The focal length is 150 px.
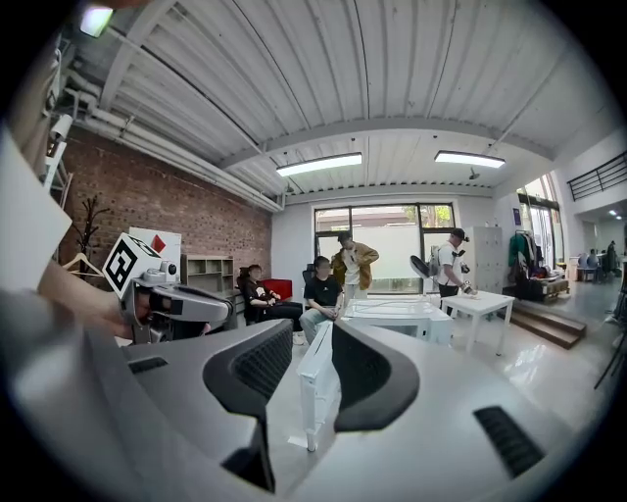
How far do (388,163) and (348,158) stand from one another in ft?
3.683

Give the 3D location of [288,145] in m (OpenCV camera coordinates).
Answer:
(-0.335, -1.370, 1.707)

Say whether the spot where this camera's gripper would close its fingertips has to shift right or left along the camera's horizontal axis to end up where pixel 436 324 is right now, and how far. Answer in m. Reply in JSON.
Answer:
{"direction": "right", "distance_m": 0.495}

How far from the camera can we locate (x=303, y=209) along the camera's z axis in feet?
12.744

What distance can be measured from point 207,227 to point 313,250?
2.432 m

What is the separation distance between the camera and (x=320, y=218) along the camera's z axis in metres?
3.981

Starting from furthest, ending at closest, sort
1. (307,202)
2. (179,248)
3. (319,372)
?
(307,202) > (179,248) > (319,372)

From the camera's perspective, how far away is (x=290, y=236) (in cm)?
394.8

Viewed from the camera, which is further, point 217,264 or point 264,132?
point 217,264

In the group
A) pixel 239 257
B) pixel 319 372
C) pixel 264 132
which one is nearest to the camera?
pixel 319 372

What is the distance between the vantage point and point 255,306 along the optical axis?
6.537 feet

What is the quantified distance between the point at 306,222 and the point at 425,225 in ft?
10.108

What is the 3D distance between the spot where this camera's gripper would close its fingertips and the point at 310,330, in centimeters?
197.2

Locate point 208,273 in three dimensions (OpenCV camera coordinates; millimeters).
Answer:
(-1680, 377, 2047)

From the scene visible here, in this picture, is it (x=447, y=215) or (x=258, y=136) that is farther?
(x=447, y=215)

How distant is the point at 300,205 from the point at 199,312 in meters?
3.986

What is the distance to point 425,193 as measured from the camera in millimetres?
2867

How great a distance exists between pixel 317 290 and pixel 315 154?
2147 mm

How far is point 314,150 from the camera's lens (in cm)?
208.4

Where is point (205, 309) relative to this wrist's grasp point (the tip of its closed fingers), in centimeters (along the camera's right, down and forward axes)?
(-12.1, 1.8, 3.8)

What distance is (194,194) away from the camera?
75.11 inches

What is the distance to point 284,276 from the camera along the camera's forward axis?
3.949 meters

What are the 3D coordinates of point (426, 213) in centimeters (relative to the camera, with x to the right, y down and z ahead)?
(285.6, -91.5, 316.9)

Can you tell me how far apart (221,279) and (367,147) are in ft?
10.651

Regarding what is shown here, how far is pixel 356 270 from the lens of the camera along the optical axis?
2.219 meters

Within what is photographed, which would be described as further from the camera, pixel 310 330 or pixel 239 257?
pixel 239 257

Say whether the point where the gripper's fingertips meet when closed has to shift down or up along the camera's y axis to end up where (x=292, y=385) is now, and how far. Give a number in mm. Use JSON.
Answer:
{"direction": "down", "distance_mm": 1484}
